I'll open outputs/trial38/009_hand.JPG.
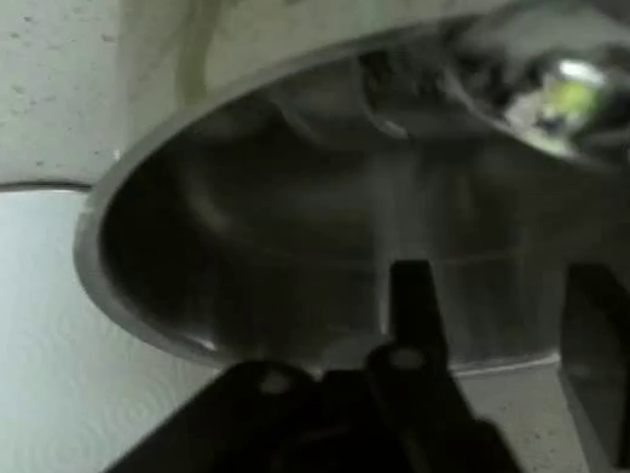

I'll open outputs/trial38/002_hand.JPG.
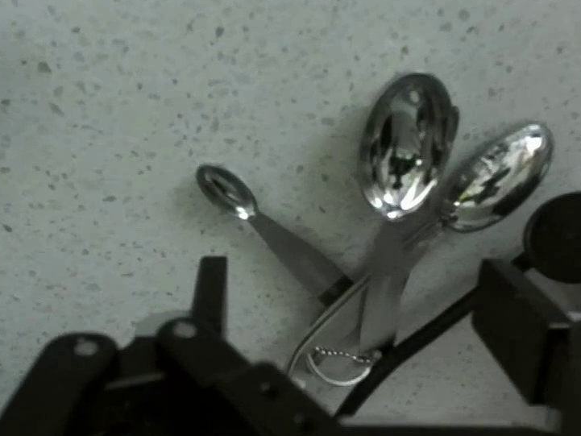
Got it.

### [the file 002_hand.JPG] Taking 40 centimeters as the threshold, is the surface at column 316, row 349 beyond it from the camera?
nope

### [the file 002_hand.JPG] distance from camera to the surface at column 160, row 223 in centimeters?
Looks like 20.2 centimeters.

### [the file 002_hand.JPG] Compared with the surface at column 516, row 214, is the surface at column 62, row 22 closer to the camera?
yep

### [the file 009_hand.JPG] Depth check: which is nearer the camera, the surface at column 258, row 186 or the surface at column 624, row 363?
I'd say the surface at column 624, row 363.

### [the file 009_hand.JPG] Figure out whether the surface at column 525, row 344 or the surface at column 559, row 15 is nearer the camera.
Looks like the surface at column 559, row 15.

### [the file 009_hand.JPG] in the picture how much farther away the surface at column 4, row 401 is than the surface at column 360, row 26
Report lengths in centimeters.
Roughly 16.8 centimeters farther from the camera.

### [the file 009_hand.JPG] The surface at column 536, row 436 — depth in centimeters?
Its depth is about 59.0 centimeters.

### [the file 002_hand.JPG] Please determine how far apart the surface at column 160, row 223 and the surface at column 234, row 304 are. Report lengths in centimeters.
I get 4.9 centimeters.

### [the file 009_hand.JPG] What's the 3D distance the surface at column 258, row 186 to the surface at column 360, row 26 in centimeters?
Best guess: 11.1 centimeters.

